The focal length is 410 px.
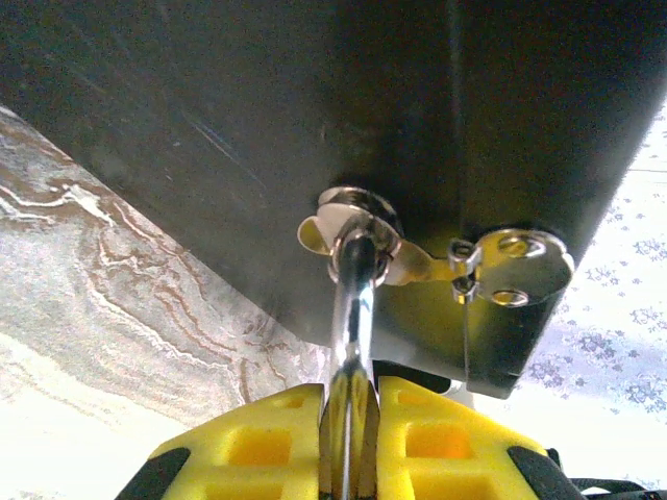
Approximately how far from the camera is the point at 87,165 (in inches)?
3.02

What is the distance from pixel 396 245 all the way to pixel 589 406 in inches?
26.05

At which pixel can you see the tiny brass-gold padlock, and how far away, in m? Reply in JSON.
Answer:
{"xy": [352, 302], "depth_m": 0.065}

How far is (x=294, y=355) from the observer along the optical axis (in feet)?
0.570

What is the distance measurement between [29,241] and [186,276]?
4.0 cm

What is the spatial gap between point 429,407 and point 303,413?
0.076 ft

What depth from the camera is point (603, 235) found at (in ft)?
2.230

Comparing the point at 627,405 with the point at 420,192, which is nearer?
the point at 420,192

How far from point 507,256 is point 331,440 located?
42 millimetres

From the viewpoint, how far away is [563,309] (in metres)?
0.652

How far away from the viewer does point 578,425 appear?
0.581 metres

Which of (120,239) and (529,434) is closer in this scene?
(120,239)

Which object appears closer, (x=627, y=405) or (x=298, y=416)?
(x=298, y=416)

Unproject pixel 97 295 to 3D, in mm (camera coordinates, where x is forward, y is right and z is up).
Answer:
(85, -50, -9)

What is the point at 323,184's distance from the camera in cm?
7.0

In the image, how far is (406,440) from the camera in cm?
6.6

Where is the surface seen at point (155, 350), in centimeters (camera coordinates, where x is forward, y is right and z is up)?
(10.2, -4.6, -2.5)

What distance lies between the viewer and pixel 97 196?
8.1 centimetres
